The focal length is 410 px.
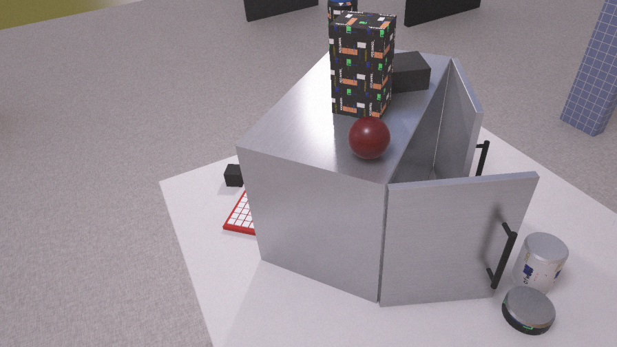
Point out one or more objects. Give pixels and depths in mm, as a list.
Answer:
- box (361,62): 677 mm
- ball (368,138): 612 mm
- cube (233,175): 1082 mm
- can (539,261): 742 mm

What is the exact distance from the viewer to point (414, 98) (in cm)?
78.9

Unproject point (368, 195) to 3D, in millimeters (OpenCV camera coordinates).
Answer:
(93, 35, 637)

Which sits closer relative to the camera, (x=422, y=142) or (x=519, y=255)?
(x=519, y=255)

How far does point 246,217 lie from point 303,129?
34.8 cm

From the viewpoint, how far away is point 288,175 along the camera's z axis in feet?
2.27

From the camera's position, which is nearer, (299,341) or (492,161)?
(299,341)

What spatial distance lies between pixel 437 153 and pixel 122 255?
144.2 centimetres

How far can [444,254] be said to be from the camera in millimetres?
706

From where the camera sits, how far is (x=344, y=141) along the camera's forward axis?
2.291ft

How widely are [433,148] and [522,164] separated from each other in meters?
0.25

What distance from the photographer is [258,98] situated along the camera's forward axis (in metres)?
2.77

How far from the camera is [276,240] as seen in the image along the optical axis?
2.749ft

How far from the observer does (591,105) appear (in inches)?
85.00

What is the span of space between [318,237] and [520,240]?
47.1 cm

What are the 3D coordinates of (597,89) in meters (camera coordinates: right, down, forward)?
(1.479, -0.428, 2.105)

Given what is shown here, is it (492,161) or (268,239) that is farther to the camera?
(492,161)

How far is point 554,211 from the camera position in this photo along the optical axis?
965 mm
